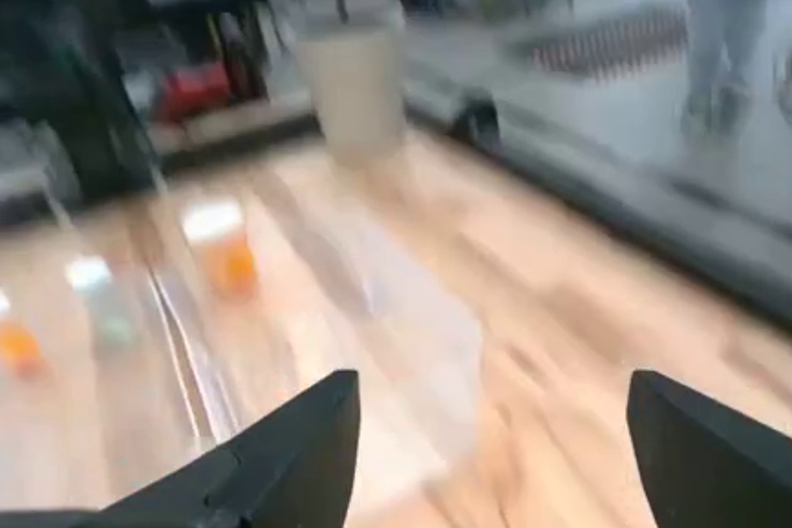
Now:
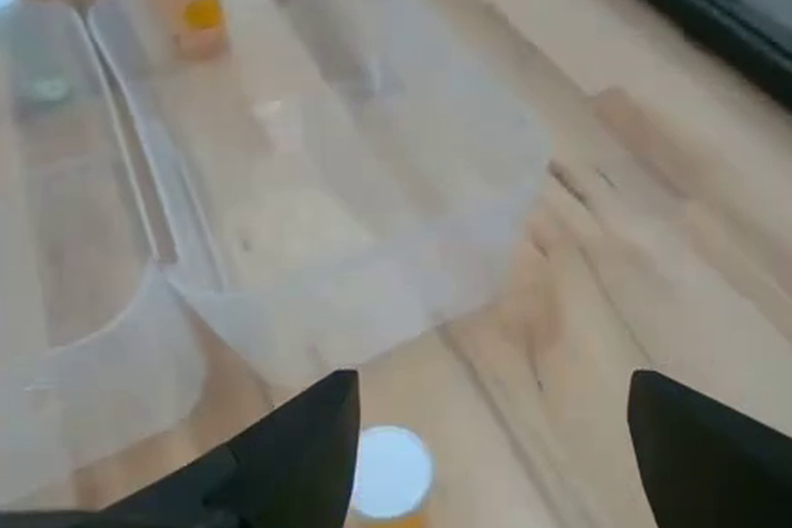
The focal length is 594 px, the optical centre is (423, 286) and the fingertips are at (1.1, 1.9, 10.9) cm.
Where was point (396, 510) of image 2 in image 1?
out of view
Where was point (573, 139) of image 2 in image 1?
[529, 329]
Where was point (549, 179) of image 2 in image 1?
[511, 364]
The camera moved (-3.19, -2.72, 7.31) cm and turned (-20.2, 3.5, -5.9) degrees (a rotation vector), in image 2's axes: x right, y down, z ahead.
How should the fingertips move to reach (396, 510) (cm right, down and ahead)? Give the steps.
In image 1: out of view, so can't triangulate
Estimated depth ~ 16.0 cm
Right of the camera = (x - centre x) * depth / focal length = (396 - 423) * 16.0 / 594 = -0.7 cm
Down from the camera = (y - centre y) * depth / focal length = (510 - 286) * 16.0 / 594 = 6.0 cm
From the fingertips = (right, down, depth) - fingertips = (-0.7, 6.0, 16.0) - (1.1, 1.9, 10.9) = (-1.8, 4.1, 5.1) cm
Between the fingers? no
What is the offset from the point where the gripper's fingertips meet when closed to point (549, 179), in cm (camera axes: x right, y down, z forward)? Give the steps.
In image 1: (511, 364)
Lens distortion: small
Without the rotation = (511, 364) rotated by (20.2, -3.5, 5.9) degrees = (477, 159)
Parallax in x = 477 - 549 = -72 px
Pixels from centre = 477 - 423 = 54 px
Depth = (focal length * move right - pixels from centre * move ahead) / parallax = (594 * (-3.19) - 54 * 7.31) / (-72) = (-1894.86 - 394.74) / (-72) = -2289.6 / (-72) = 31.8 cm
Right of the camera = (x - centre x) * depth / focal length = (549 - 423) * 31.8 / 594 = 6.7 cm
Down from the camera = (y - centre y) * depth / focal length = (179 - 286) * 31.8 / 594 = -5.7 cm
From the fingertips = (right, down, depth) - fingertips = (6.7, -5.7, 31.8) - (1.1, 1.9, 10.9) = (5.6, -7.6, 20.9) cm
Between the fingers? no
